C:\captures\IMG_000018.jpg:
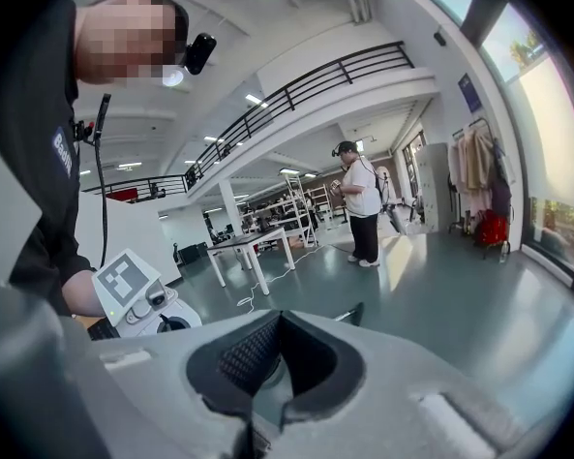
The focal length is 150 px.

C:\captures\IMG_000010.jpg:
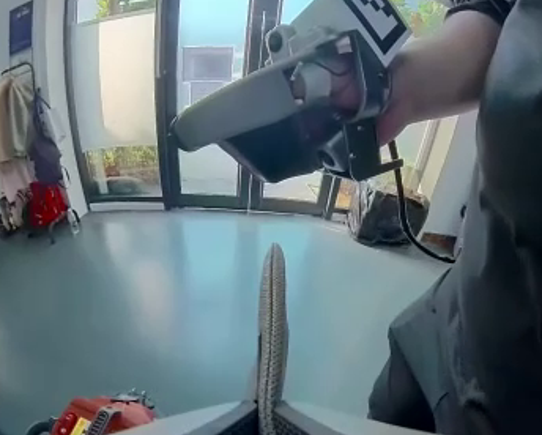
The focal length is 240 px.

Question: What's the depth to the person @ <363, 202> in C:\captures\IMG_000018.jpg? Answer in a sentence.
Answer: The person @ <363, 202> in C:\captures\IMG_000018.jpg sits about 1.5 meters away.

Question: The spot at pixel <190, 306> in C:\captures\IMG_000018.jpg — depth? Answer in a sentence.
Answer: The spot at pixel <190, 306> in C:\captures\IMG_000018.jpg sits about 1.8 meters away.

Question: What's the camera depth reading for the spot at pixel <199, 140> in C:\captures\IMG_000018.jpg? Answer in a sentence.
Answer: It's about 5.6 meters away.

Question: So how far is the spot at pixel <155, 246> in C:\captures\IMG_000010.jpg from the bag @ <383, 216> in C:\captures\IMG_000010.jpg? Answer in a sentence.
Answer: It's about 1.9 meters.

